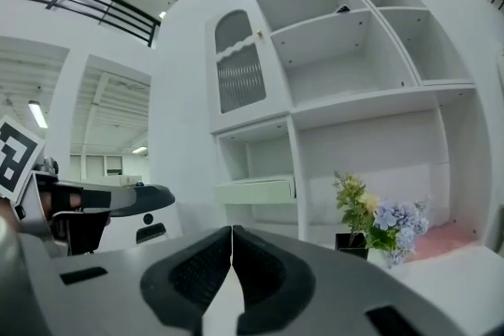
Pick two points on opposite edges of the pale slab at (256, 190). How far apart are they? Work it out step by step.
True size ≈ 7.2 cm
Edge pixels: (256, 178), (256, 204)
Size in the image = 204 − 178 = 26 px
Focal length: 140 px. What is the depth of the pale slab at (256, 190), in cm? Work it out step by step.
Distance = focal length × true size / size in the image = 140 × 7.2 / 26 = 38.8 cm
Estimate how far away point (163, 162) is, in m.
1.154
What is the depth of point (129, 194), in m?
0.135
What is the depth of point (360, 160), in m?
0.455
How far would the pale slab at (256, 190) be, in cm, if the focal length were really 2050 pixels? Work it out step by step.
Distance = focal length × true size / size in the image = 2050 × 7.2 / 26 = 567.7 cm
